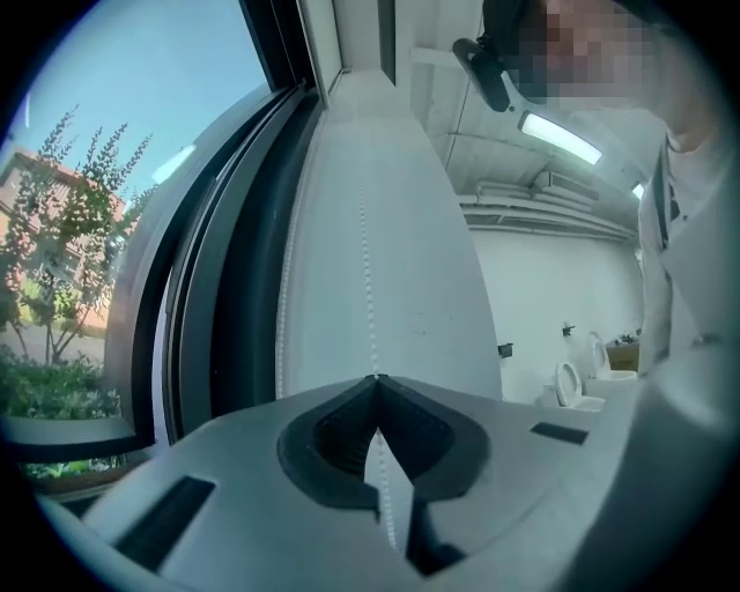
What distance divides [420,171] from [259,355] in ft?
0.991

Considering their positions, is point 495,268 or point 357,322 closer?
point 357,322

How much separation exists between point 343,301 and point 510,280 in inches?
86.90

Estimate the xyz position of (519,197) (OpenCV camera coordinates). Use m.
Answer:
(1.610, -1.057, 1.414)

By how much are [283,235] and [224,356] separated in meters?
0.146

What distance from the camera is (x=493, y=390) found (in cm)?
13.6

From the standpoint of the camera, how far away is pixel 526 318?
1536mm

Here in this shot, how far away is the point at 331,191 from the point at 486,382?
0.964 feet

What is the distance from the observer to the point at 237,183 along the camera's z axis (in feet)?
0.484

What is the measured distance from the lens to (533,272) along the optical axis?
1.690m

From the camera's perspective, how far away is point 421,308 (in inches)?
6.51

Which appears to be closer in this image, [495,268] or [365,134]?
[365,134]

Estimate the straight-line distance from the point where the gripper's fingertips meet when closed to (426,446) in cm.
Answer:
5.3

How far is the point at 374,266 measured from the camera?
0.182 meters

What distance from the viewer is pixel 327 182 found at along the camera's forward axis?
227mm

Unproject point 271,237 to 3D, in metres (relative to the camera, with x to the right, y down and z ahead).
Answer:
(-0.108, -0.061, 0.168)

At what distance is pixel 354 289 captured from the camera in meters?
0.176

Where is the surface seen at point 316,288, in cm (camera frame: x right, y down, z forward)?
(-5.9, -0.6, 18.1)

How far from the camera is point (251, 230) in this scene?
16.5cm

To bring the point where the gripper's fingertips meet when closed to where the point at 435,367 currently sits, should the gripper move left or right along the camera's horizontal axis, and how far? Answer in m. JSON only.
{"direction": "right", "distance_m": 0.051}

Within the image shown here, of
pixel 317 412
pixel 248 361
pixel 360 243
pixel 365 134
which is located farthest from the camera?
pixel 365 134

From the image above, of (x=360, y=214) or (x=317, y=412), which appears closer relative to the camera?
(x=317, y=412)

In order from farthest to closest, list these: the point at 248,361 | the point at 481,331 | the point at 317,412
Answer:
the point at 481,331, the point at 248,361, the point at 317,412

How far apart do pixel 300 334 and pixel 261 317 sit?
4.1 centimetres

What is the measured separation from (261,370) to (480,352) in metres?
0.204

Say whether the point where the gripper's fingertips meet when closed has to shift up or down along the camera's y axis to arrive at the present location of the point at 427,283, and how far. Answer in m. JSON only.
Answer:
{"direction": "up", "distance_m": 0.064}

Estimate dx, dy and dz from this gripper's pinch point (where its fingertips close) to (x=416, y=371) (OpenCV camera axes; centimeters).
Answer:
(3.3, 1.8, 3.9)
